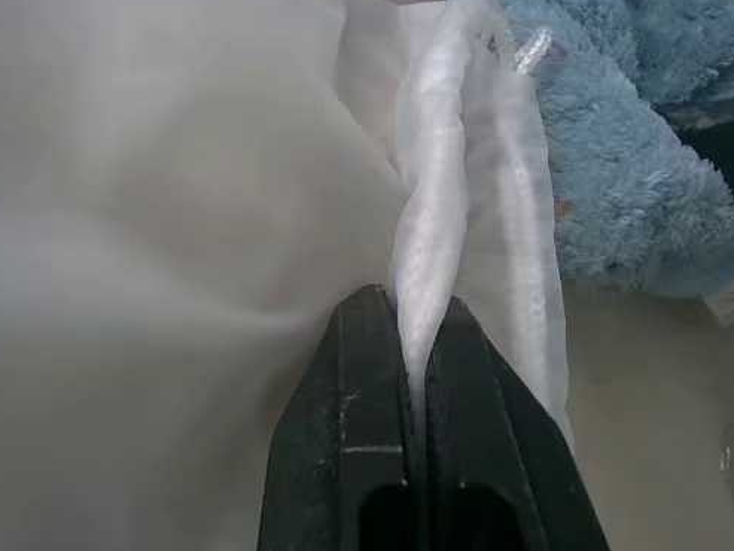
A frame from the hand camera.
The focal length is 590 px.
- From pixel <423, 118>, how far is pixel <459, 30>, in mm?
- It's about 26 millimeters.
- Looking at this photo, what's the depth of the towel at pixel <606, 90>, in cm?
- The towel at pixel <606, 90> sits about 13.8 centimeters away.
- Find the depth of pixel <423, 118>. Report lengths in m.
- About 0.100 meters.
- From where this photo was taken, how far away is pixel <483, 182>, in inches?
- Somewhere near 4.4 inches.
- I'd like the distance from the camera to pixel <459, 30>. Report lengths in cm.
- About 11.4 centimeters from the camera.
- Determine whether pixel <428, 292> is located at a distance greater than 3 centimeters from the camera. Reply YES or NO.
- YES.
